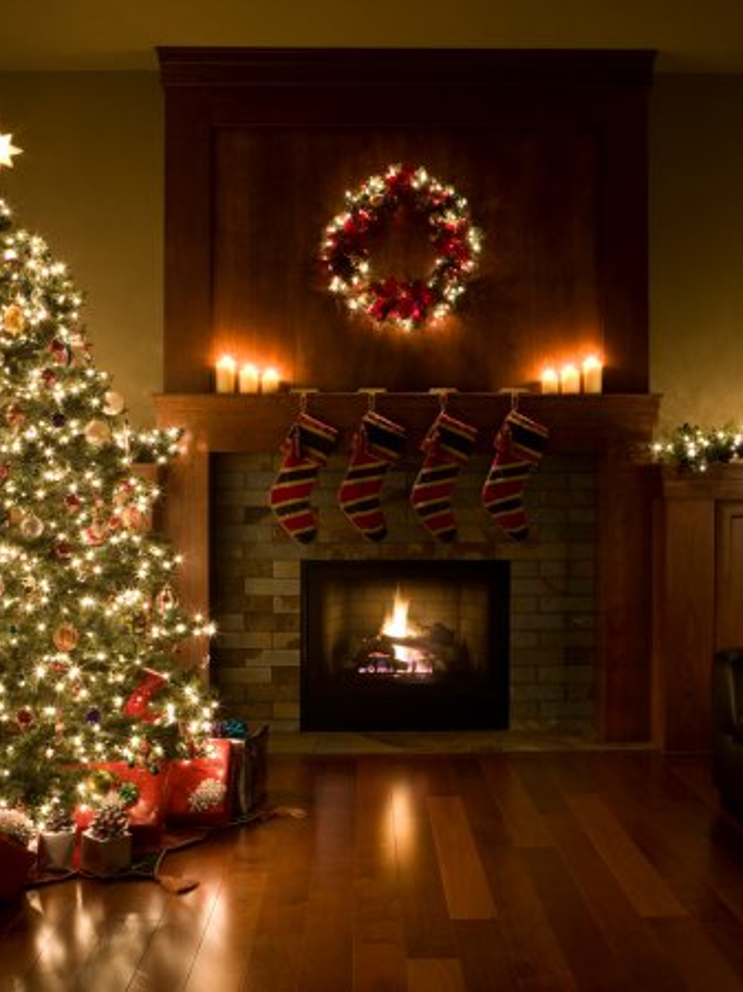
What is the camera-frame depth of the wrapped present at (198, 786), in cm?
412.1
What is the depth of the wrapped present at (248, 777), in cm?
427.0
